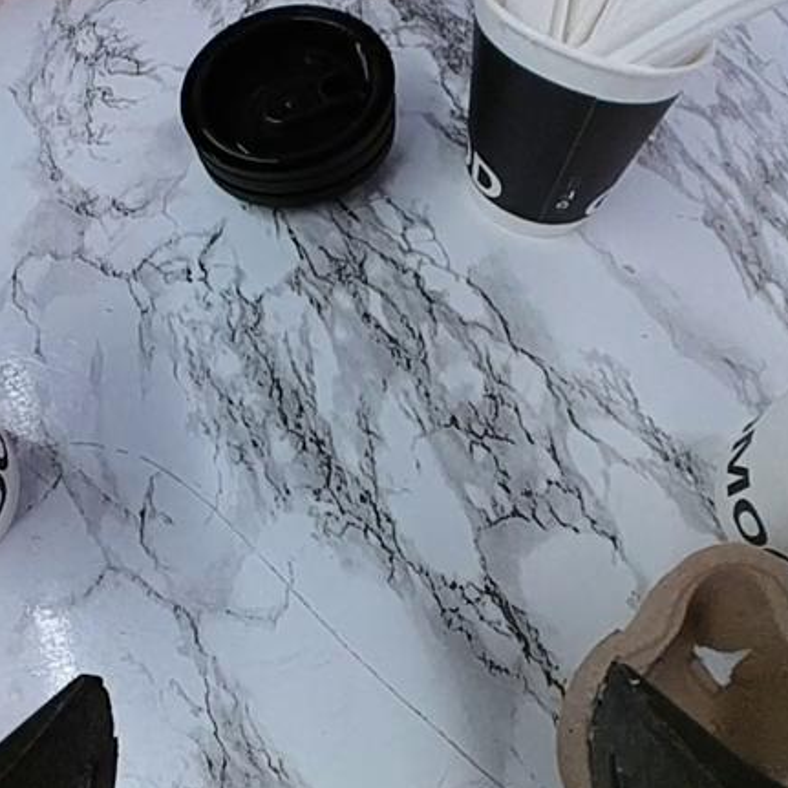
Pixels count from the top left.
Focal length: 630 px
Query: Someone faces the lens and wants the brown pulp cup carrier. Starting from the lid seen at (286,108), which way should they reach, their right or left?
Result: left
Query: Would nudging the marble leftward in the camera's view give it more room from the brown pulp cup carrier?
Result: yes
